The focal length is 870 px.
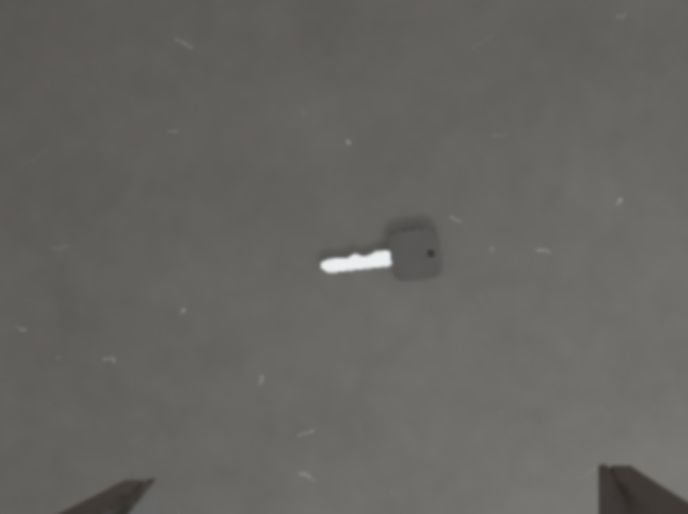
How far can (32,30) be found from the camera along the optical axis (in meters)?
0.415

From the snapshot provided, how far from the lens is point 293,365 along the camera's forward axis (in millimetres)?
424

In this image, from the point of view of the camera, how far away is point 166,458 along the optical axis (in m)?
0.437

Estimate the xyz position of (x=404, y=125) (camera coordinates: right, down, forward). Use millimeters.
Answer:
(28, -61, 402)

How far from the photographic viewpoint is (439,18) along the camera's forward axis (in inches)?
15.49

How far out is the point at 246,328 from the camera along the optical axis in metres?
0.424

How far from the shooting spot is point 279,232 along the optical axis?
0.415m

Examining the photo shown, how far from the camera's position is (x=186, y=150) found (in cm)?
41.5

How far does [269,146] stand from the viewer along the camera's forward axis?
410 mm
